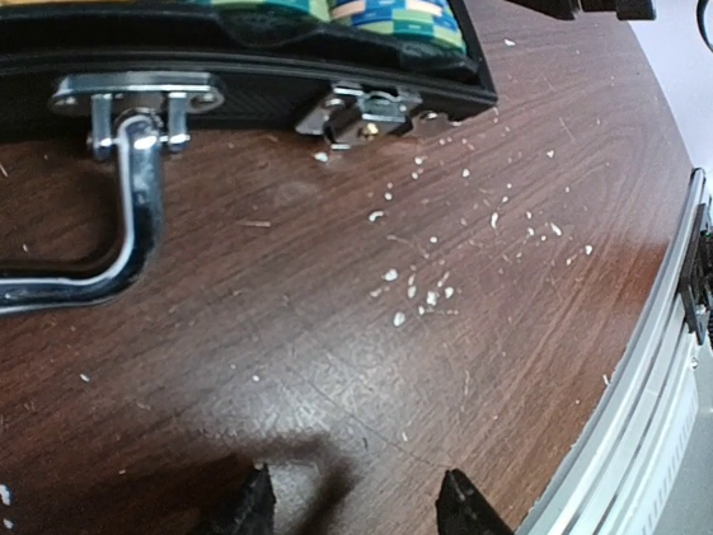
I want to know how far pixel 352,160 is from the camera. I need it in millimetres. Somewhere near 127 mm.
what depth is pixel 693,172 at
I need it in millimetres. 437 mm.
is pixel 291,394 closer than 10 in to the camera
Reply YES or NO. YES.
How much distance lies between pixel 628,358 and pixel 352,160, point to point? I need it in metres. Just about 0.200 m.
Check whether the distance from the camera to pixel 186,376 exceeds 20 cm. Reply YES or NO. NO.
